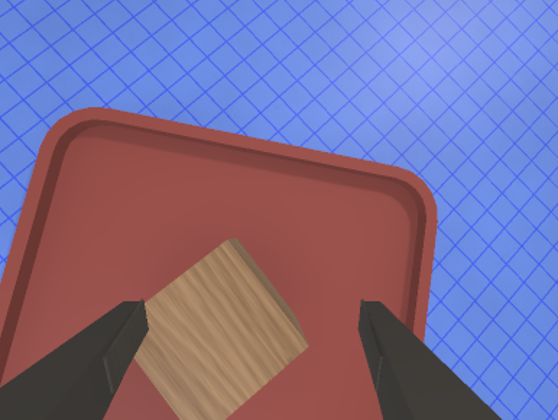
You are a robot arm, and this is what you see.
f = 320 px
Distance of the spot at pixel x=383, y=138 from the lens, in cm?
19.1

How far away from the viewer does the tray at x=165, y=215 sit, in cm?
17.7

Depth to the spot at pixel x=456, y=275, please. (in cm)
18.7

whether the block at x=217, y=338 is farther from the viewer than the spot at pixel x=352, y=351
No

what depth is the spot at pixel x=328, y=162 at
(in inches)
6.9

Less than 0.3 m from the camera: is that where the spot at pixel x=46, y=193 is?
Yes

